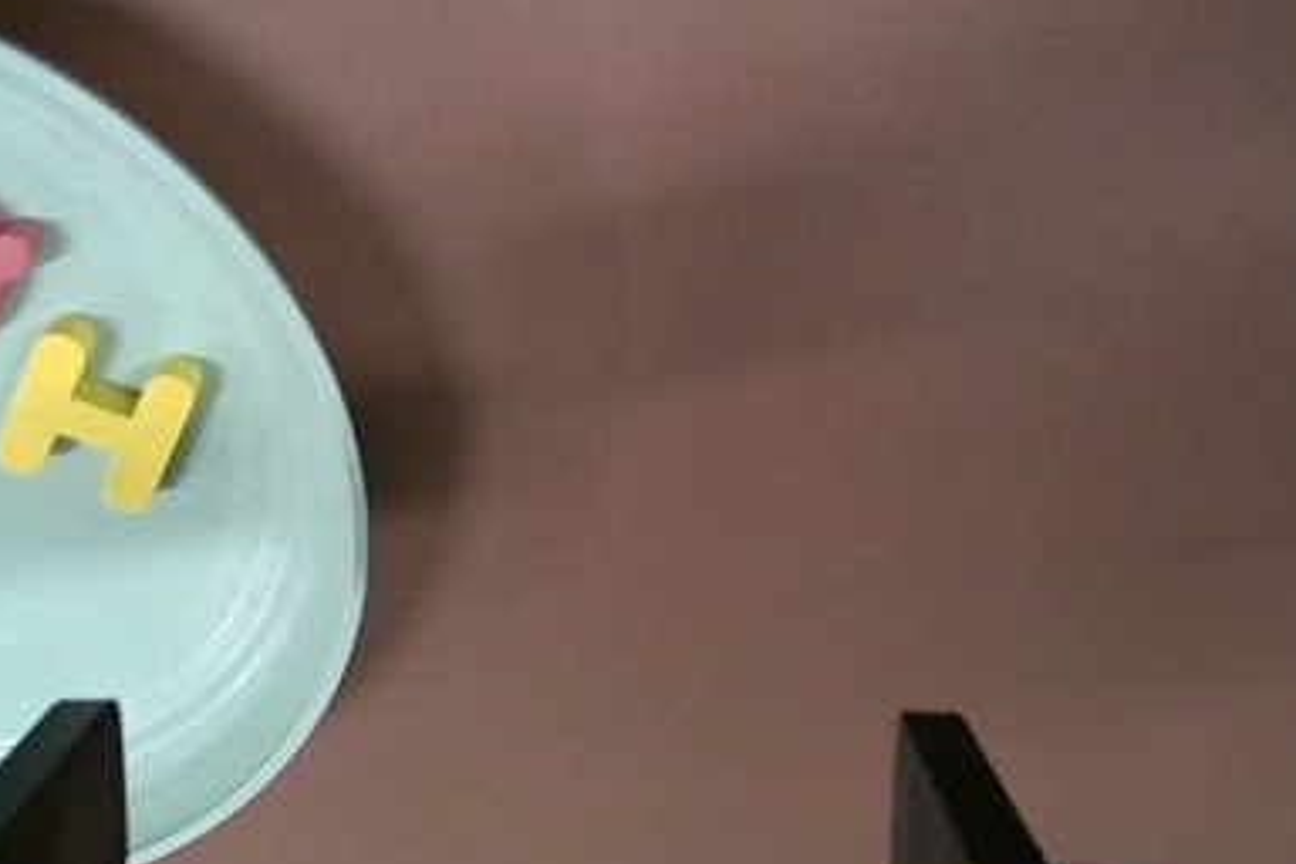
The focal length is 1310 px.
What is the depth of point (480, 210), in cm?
23.9
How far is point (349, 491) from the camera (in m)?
0.23
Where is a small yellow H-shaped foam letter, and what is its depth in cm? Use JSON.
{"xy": [62, 403], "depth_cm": 23.7}
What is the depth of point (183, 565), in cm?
26.1
